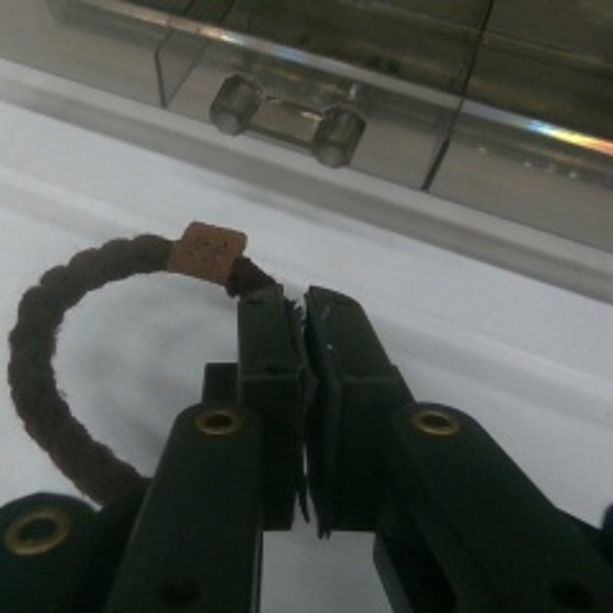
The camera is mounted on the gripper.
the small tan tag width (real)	0.012 m
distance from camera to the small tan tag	0.104 m
